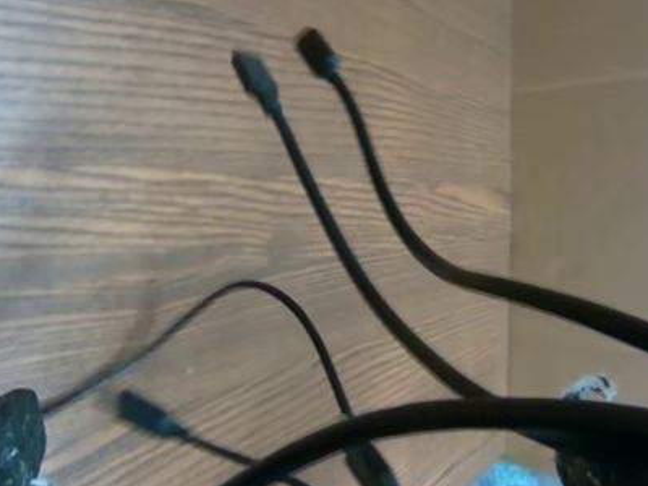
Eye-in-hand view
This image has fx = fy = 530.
vertical gripper jog to the small plug @ (311, 55) in wrist frame ... Up 0.012 m
the small plug @ (311, 55) depth ... 0.459 m
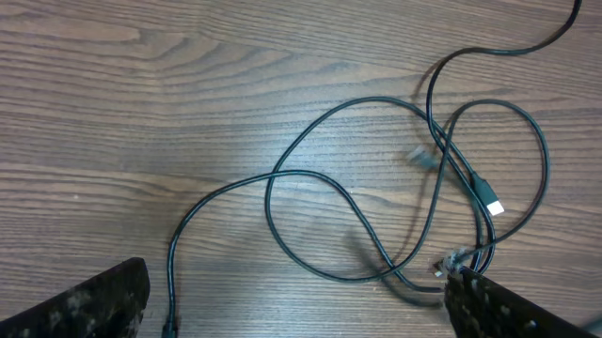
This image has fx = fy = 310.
the small plug @ (482, 187) depth ... 0.305 m
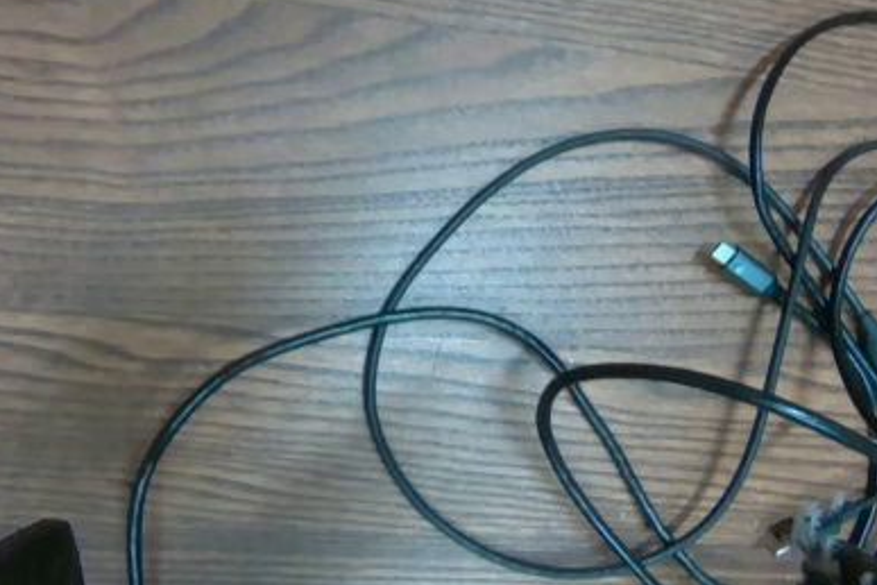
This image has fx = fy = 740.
the small plug @ (744, 268) depth ... 0.298 m
